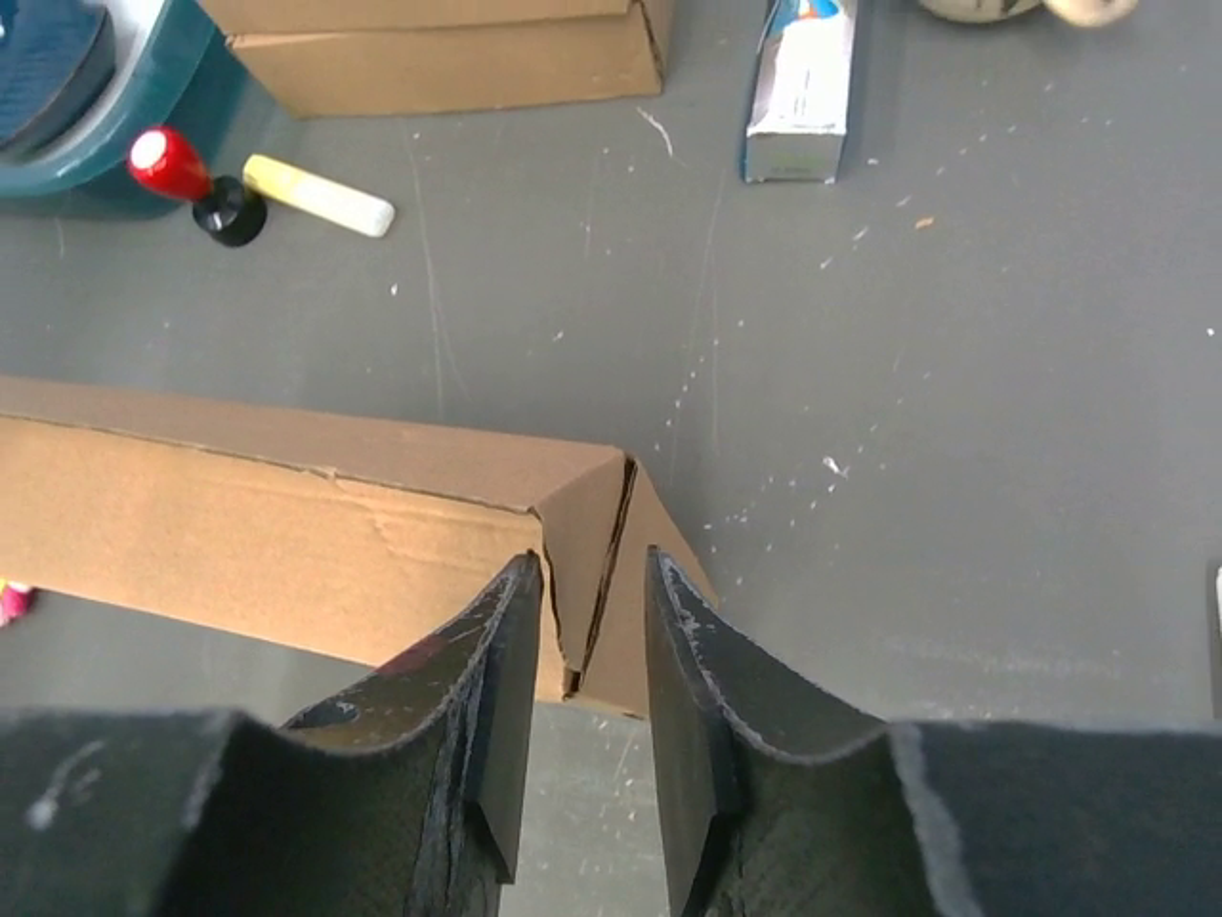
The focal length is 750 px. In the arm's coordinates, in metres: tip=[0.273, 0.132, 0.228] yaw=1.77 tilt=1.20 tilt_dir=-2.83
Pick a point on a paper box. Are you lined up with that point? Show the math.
Paper box: at (363, 56)
Spot straight below the gripper: (725, 645)
Gap right in the picture ≈ -0.187 m
Gap up in the picture ≈ 0.337 m
Picture right, in the arm's axes = (cos(yaw), sin(yaw)) = (cos(1.77), sin(1.77)) = (-0.198, 0.980)
Picture up, in the arm's axes = (-sin(yaw), cos(yaw)) = (-0.980, -0.198)
Move = gap right · picture right + gap up · picture up = -0.187 · (-0.198, 0.980) + 0.337 · (-0.980, -0.198) = (-0.293, -0.250) m
Target = tip + move = (0.273, 0.132) + (-0.293, -0.250) = (-0.020, -0.118) m
Distance to move = √((-0.293)² + (-0.250)²) = 0.385 m
Lined up (within 0.02 m)? 0.385 ≥ 0.02, so no
